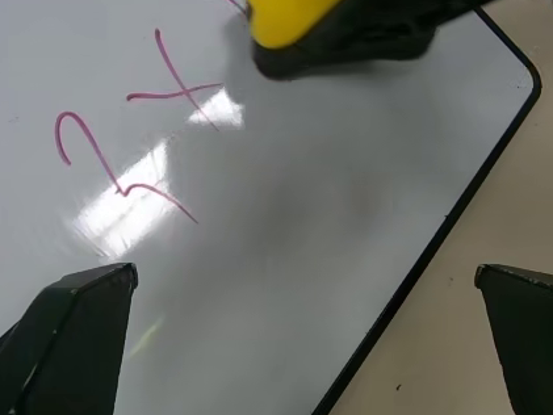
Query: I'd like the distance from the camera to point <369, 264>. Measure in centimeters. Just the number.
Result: 20.5
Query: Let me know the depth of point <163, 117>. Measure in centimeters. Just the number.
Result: 19.1
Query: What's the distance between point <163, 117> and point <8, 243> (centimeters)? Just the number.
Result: 6.9
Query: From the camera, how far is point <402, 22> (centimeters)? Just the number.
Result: 16.5
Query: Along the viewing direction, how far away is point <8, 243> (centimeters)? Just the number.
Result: 15.6
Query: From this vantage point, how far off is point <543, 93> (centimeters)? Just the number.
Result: 26.6
